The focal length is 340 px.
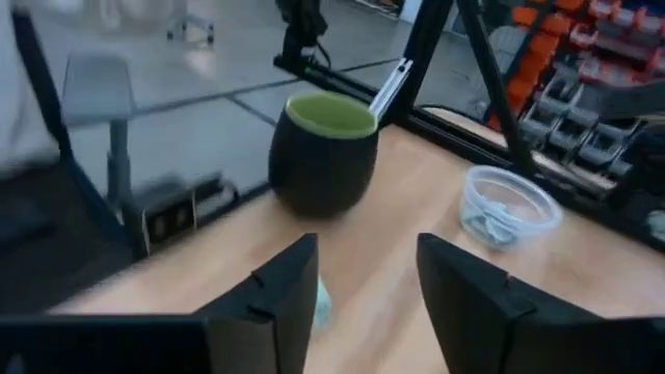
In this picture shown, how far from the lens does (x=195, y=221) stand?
0.905 feet

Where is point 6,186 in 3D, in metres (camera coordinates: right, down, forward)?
(-0.480, -0.005, 0.488)

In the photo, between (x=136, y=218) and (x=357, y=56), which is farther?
(x=357, y=56)

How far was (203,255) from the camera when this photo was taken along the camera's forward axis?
10.61 inches

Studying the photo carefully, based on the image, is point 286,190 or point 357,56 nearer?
point 286,190

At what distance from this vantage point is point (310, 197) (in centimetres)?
30.0

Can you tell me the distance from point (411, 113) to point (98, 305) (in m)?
0.516

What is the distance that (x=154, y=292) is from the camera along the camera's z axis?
23.4 centimetres

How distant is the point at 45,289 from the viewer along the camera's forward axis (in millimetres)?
219

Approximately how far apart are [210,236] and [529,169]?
452 mm

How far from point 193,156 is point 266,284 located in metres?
1.916

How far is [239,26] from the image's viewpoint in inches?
151.24

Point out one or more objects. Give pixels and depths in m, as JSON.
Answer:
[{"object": "loose packet", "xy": [494, 222], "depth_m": 0.364}]

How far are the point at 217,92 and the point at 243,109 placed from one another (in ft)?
0.923

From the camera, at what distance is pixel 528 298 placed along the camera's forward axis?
0.064m

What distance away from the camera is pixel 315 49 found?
65.1cm

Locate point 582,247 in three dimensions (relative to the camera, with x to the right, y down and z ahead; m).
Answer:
(0.304, 0.071, 0.408)

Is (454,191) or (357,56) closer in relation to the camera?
(454,191)
